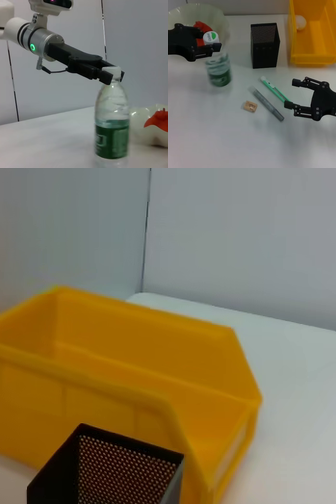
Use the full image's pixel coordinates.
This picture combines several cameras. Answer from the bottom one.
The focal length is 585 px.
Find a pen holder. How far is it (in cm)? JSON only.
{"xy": [108, 488], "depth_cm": 38.7}
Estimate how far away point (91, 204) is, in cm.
70.2
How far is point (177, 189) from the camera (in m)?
0.838
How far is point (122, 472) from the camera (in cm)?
37.7
